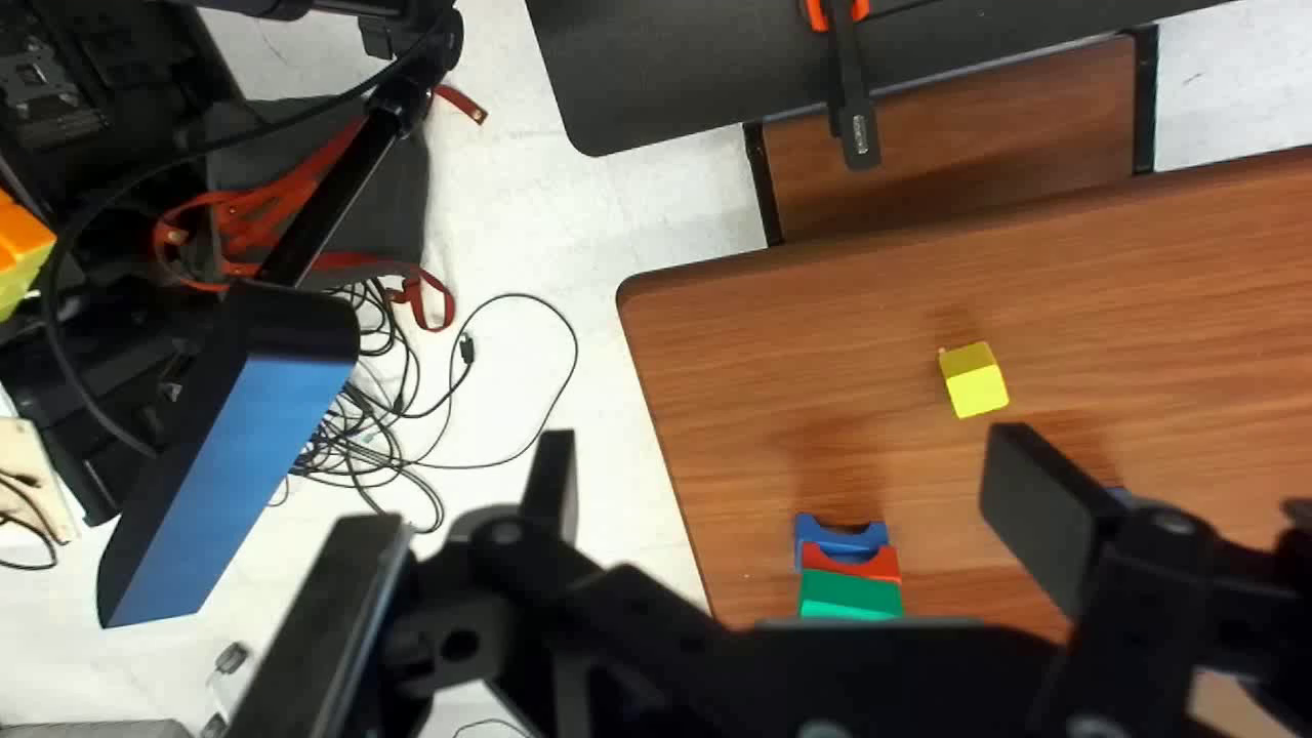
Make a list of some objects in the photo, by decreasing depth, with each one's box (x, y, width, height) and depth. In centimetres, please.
1. blue arch block: [794, 514, 97, 57], 51.3 cm
2. red arch block: [802, 542, 100, 42], 49.3 cm
3. green block: [798, 569, 106, 52], 47.0 cm
4. yellow cube: [939, 341, 71, 77], 44.1 cm

